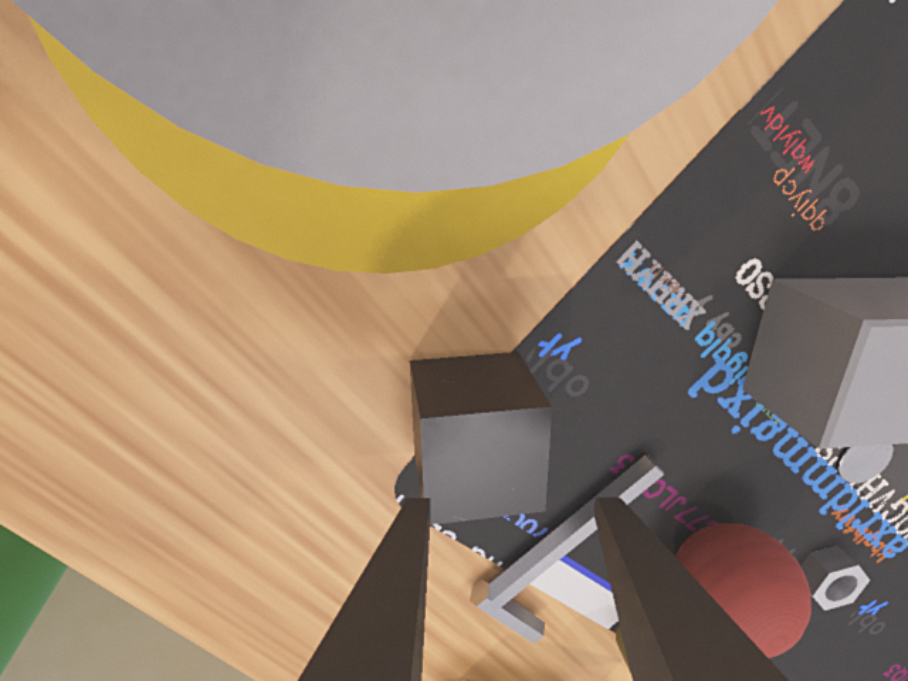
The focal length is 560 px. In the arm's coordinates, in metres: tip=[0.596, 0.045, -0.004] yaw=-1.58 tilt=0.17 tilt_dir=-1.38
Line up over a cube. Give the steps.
Cube: pixel (480, 436)
Where the gripper would land: (498, 465)
Error right in the image ≈ -0.005 m
Error up in the image ≈ 0.009 m
Image right, in the arm's axes = (cos(yaw), sin(yaw)) = (cos(-1.58), sin(-1.58)) = (-0.009, -1.000)
Image up, in the arm's axes = (-sin(yaw), cos(yaw)) = (1.000, -0.009)
Move = error right × image right + error up × image up = -0.005 × (-0.009, -1.000) + 0.009 × (1.000, -0.009) = (0.009, 0.005) m
New position = tip + move = (0.596, 0.045) + (0.009, 0.005) = (0.605, 0.050) m
Length of the move = √(0.009² + 0.005²) = 0.010 m
Already lined up (within 0.02 m)? 0.010 < 0.02, so yes
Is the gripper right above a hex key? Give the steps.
Hex key: pixel (554, 548)
Where the gripper would land: (498, 465)
Error right in the image ≈ 0.024 m
Error up in the image ≈ -0.052 m
Image right, in the arm's axes = (cos(yaw), sin(yaw)) = (cos(-1.58), sin(-1.58)) = (-0.009, -1.000)
Image up, in the arm's axes = (-sin(yaw), cos(yaw)) = (1.000, -0.009)
Move = error right × image right + error up × image up = 0.024 × (-0.009, -1.000) + (-0.052) × (1.000, -0.009) = (-0.052, -0.024) m
New position = tip + move = (0.596, 0.045) + (-0.052, -0.024) = (0.544, 0.021) m
Length of the move = √((-0.052)² + (-0.024)²) = 0.057 m
Lined up (within 0.02 m)? 0.057 ≥ 0.02, so no
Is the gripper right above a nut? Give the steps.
Nut: pixel (826, 571)
Where the gripper would land: (498, 465)
Error right in the image ≈ 0.127 m
Error up in the image ≈ -0.077 m
Image right, in the arm's axes = (cos(yaw), sin(yaw)) = (cos(-1.58), sin(-1.58)) = (-0.009, -1.000)
Image up, in the arm's axes = (-sin(yaw), cos(yaw)) = (1.000, -0.009)
Move = error right × image right + error up × image up = 0.127 × (-0.009, -1.000) + (-0.077) × (1.000, -0.009) = (-0.078, -0.126) m
New position = tip + move = (0.596, 0.045) + (-0.078, -0.126) = (0.518, -0.081) m
Length of the move = √((-0.078)² + (-0.126)²) = 0.148 m
Lined up (within 0.02 m)? 0.148 ≥ 0.02, so no
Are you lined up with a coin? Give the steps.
Coin: pixel (863, 461)
Where the gripper would land: (498, 465)
Error right in the image ≈ 0.134 m
Error up in the image ≈ -0.036 m
Image right, in the arm's axes = (cos(yaw), sin(yaw)) = (cos(-1.58), sin(-1.58)) = (-0.009, -1.000)
Image up, in the arm's axes = (-sin(yaw), cos(yaw)) = (1.000, -0.009)
Move = error right × image right + error up × image up = 0.134 × (-0.009, -1.000) + (-0.036) × (1.000, -0.009) = (-0.037, -0.134) m
New position = tip + move = (0.596, 0.045) + (-0.037, -0.134) = (0.559, -0.089) m
Length of the move = √((-0.037)² + (-0.134)²) = 0.139 m
Lined up (within 0.02 m)? 0.139 ≥ 0.02, so no
